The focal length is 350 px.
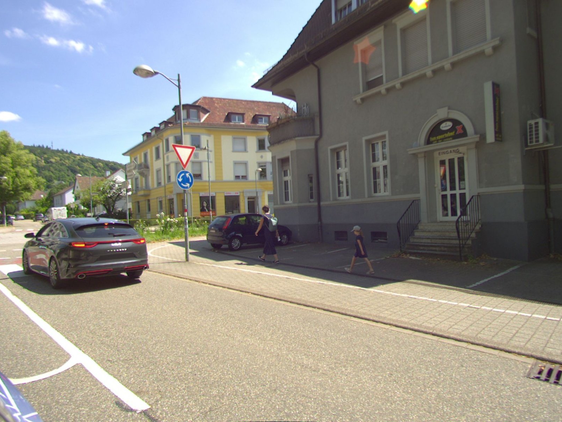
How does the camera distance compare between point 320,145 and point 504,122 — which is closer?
point 504,122

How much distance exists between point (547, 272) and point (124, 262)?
9.33 m

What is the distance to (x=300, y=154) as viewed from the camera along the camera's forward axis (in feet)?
53.0

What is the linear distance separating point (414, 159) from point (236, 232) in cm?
704

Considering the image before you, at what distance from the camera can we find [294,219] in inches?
644

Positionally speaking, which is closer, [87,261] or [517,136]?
[87,261]

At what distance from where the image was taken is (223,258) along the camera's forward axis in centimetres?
1204

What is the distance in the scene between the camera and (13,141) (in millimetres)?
51046

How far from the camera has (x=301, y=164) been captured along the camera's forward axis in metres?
16.1

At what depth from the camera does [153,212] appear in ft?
153

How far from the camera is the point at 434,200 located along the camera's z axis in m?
11.6

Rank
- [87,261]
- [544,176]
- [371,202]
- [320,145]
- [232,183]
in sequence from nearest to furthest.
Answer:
[87,261], [544,176], [371,202], [320,145], [232,183]

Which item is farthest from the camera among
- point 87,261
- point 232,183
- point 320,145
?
point 232,183

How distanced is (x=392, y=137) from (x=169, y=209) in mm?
35290

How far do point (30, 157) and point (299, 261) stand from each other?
186ft

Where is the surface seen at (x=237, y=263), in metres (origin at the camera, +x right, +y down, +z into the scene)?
(-1.33, 1.55, 10.64)

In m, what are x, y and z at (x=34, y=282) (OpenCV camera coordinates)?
(-5.64, 1.58, 7.99)

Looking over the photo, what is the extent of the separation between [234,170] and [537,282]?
37.5 meters

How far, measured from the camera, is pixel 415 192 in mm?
11959

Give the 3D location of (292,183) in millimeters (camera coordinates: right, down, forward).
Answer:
(522, -1236, 16428)

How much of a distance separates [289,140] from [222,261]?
7.24m

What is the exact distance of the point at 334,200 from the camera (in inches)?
604

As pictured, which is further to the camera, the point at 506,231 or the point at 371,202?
the point at 371,202
